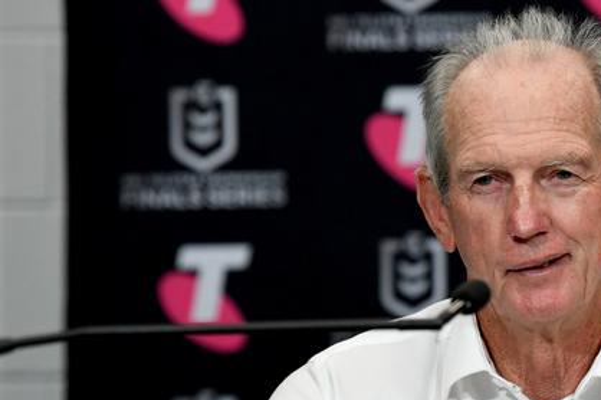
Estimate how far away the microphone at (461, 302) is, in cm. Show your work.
Edge pixels: (438, 317), (491, 289)
Real size across the view ≈ 4.3 cm
Apparent size = sqrt((491 - 438)^2 + (317 - 289)^2) = 60 px
Focal length ≈ 5750 px
Depth = focal length * real size / apparent size = 5750 * 4.3 / 60 = 412.1 cm
